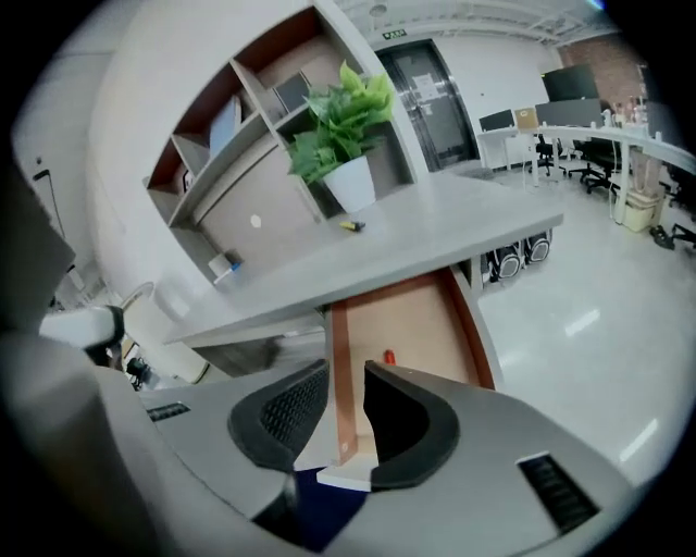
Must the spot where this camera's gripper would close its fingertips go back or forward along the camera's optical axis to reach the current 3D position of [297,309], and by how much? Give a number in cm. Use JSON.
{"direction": "forward", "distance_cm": 5.3}

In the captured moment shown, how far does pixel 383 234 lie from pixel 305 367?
15.6 cm

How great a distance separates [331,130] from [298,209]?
35.8cm

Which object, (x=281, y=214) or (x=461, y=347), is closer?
(x=461, y=347)

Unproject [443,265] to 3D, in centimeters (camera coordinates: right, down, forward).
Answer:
(7.3, -0.9, 11.5)

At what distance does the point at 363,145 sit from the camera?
289mm

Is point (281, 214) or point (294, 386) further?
point (281, 214)

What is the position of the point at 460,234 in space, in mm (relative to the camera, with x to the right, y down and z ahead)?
(93, -36, 118)

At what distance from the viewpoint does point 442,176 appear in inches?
11.63

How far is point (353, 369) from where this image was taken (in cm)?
22.9

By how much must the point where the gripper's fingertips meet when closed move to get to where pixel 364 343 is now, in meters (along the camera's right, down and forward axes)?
(0.034, 0.049, 0.137)

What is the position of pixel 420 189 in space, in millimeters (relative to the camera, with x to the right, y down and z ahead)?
(139, -168, 277)

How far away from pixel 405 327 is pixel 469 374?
0.108 meters

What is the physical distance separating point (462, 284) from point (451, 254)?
8.7cm

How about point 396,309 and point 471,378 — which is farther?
point 396,309

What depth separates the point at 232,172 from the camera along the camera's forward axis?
0.451 metres

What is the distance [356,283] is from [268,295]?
135mm

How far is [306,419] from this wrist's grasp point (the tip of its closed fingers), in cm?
4.5

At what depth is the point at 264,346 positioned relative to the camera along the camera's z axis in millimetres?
747

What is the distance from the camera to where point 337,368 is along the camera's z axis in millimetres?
198

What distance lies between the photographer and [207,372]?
0.875m

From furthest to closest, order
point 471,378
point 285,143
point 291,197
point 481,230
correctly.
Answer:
point 291,197 > point 285,143 > point 471,378 > point 481,230

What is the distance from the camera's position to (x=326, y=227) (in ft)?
1.161

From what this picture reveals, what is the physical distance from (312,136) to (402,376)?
1.345 ft

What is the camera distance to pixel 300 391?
71mm

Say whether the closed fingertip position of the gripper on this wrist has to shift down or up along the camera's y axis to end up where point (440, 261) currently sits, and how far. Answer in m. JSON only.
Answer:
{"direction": "up", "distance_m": 0.065}

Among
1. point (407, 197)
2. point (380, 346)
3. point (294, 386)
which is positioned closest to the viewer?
point (294, 386)
